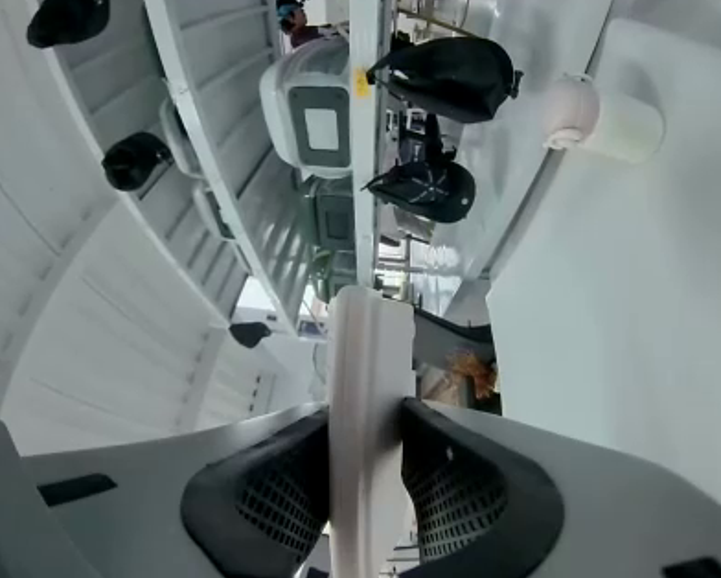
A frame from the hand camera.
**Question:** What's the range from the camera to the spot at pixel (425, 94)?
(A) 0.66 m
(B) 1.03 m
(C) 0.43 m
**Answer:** (C)

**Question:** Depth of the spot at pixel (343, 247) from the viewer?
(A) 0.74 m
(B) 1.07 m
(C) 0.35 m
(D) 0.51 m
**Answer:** (B)

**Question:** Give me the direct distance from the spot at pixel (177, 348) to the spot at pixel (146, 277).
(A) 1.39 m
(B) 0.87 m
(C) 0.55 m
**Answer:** (B)

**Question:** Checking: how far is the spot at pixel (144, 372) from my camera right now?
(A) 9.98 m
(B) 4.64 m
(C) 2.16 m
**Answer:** (C)

